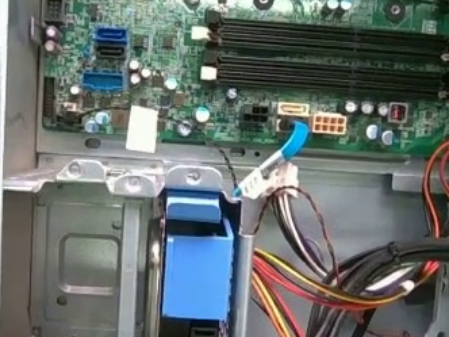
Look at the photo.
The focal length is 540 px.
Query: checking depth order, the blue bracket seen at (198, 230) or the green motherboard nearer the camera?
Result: the blue bracket
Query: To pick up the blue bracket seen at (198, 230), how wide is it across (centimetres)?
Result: ~2.1 cm
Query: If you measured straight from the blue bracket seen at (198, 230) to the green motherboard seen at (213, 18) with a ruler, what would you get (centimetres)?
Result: ~16.2 cm
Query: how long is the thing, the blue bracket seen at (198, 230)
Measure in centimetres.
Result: ~4.1 cm
